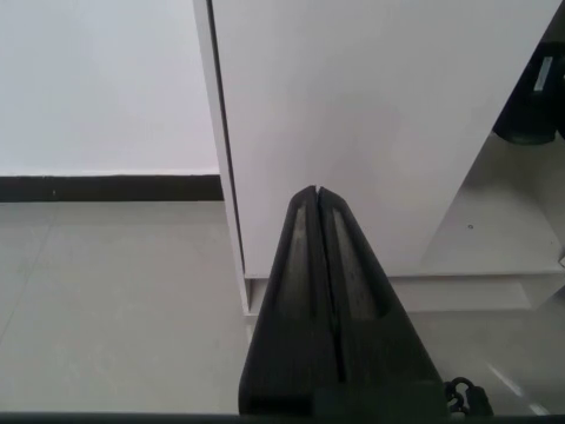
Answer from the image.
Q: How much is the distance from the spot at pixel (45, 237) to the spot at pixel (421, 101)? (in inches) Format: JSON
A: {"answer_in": 22.9}
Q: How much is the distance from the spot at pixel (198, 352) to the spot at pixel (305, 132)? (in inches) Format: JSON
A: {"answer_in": 14.0}
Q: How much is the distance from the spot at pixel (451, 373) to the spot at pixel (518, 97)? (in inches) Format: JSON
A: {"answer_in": 14.3}
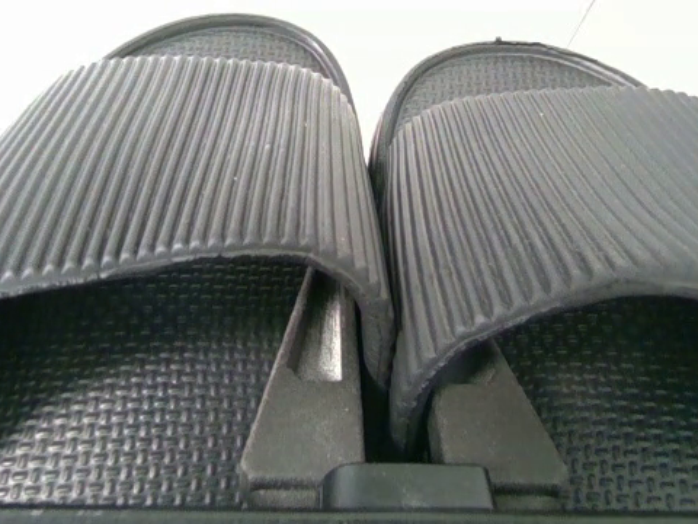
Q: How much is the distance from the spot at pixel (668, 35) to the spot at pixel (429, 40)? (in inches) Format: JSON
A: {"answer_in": 6.5}
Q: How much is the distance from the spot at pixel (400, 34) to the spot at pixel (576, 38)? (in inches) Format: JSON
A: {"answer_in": 5.2}
